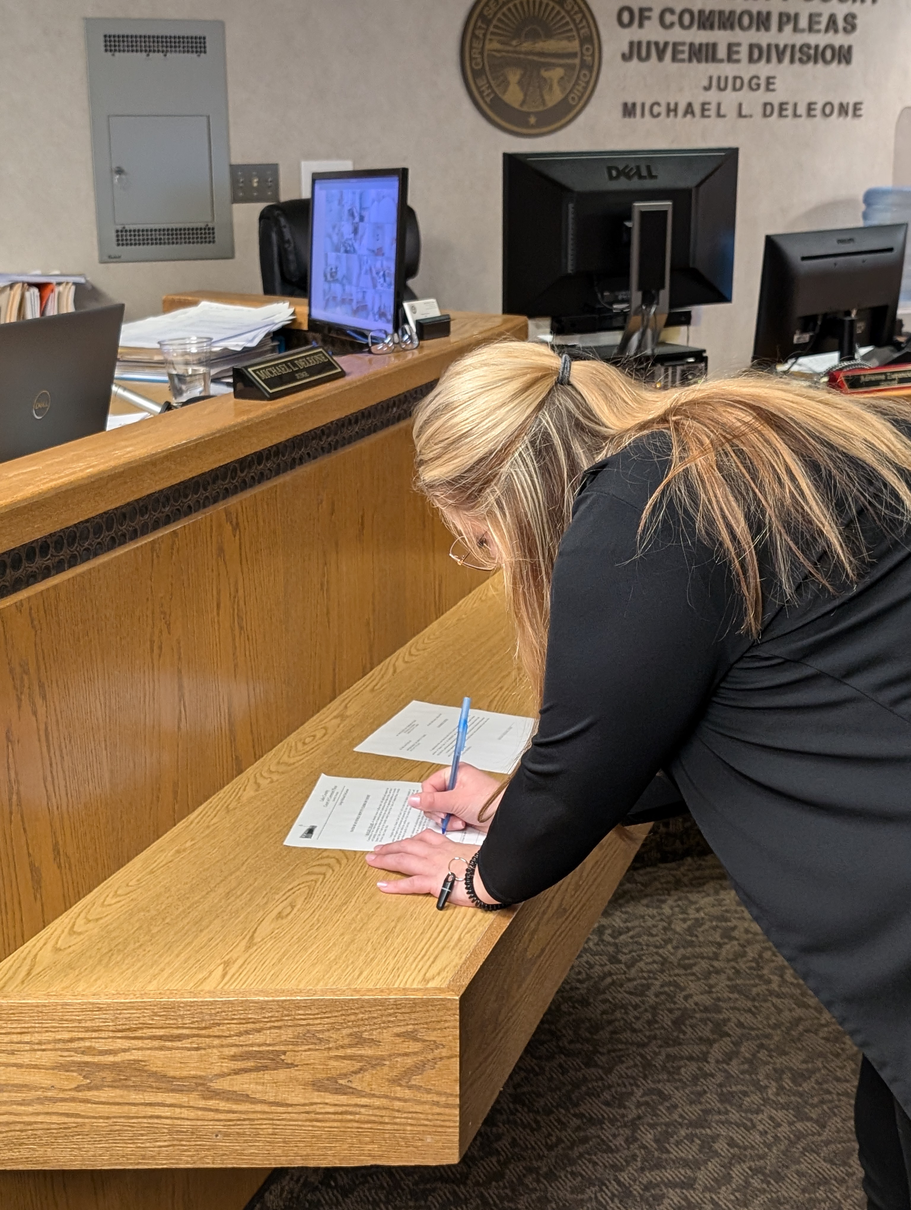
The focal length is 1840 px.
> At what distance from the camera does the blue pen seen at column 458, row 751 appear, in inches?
About 78 in from the camera.
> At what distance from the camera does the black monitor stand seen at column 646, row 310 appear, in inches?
About 135 in from the camera.
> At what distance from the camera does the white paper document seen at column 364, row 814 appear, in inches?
About 80 in from the camera.
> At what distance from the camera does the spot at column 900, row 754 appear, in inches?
About 61 in from the camera.
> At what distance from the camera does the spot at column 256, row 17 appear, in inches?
About 170 in from the camera.
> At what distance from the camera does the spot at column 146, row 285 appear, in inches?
About 173 in from the camera.
